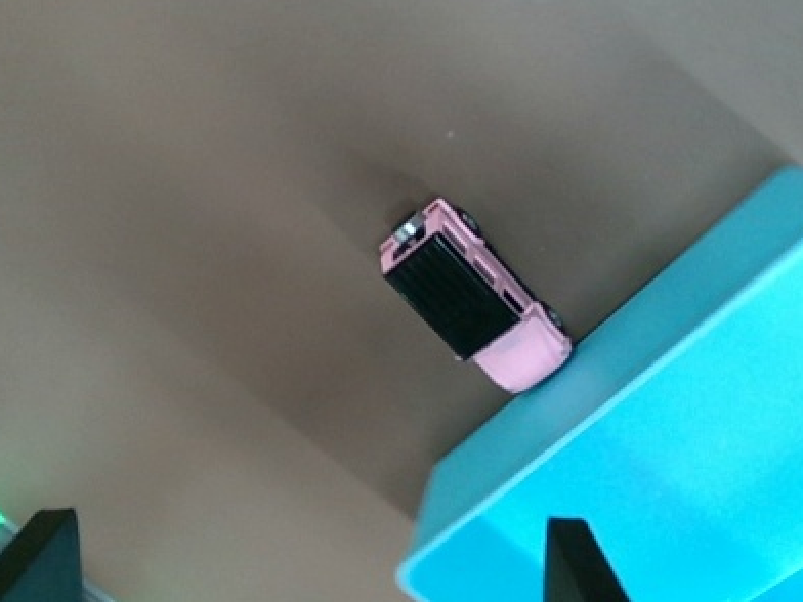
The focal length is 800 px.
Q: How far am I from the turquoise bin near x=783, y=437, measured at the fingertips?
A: 42.8cm
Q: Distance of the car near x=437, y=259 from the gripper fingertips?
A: 28.2cm
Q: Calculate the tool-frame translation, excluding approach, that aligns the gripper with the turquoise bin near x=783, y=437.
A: 27.1cm to the right, 9.7cm down
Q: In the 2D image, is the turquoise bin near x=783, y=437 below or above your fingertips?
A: above
